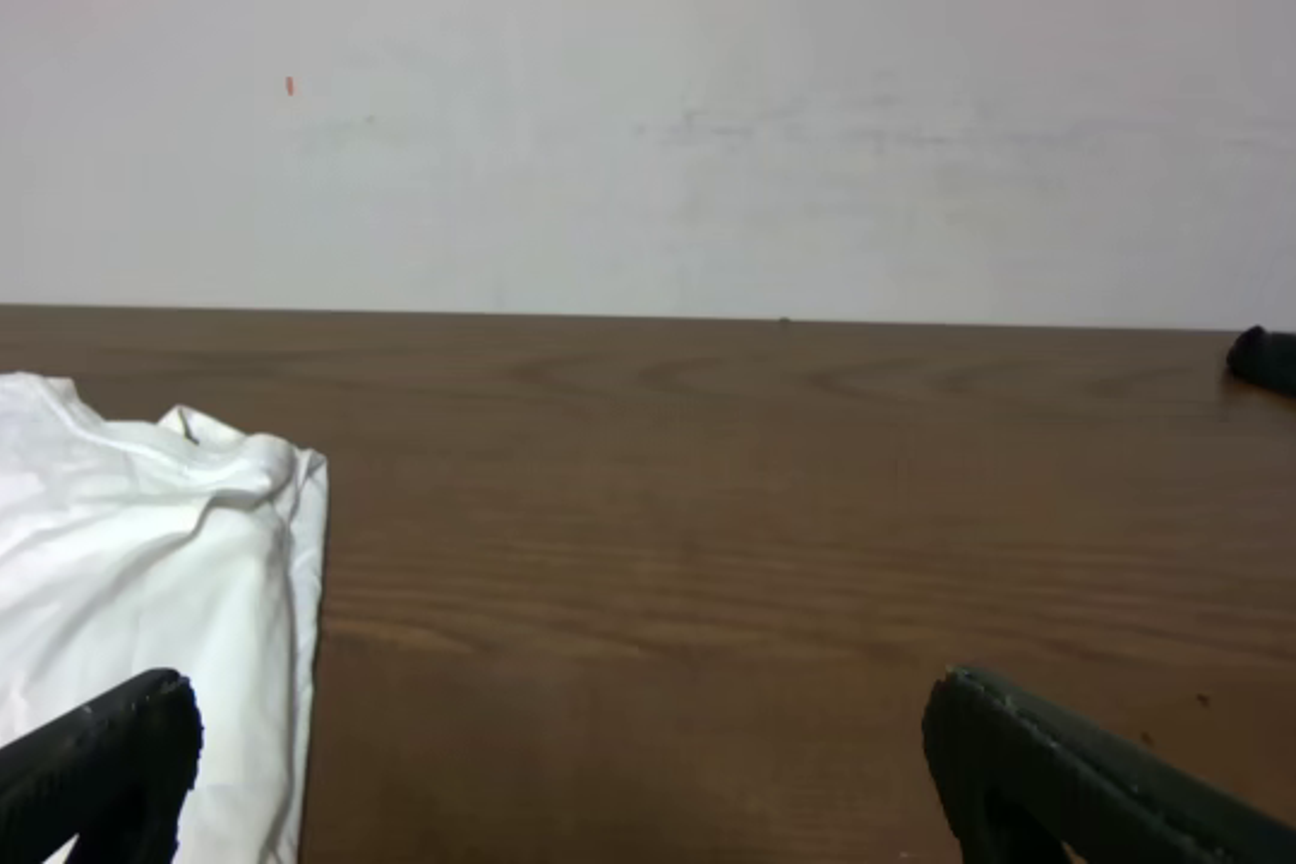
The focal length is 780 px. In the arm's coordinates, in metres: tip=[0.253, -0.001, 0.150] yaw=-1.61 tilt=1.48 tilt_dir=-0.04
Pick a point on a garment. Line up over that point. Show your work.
Garment: pixel (94, 548)
Where the gripper would land: below the image
Gap right in the image ≈ -0.180 m
Gap up in the image ≈ 0.170 m
Image right, in the arm's axes = (cos(yaw), sin(yaw)) = (cos(-1.61), sin(-1.61)) = (-0.039, -0.999)
Image up, in the arm's axes = (-sin(yaw), cos(yaw)) = (0.999, -0.039)
Move = gap right · image right + gap up · image up = -0.180 · (-0.039, -0.999) + 0.170 · (0.999, -0.039) = (0.177, 0.173) m
New position = tip + move = (0.253, -0.001) + (0.177, 0.173) = (0.430, 0.172) m
Distance to move = √(0.177² + 0.173²) = 0.248 m
Lined up before the move (within 0.02 m)? 0.248 ≥ 0.02, so no
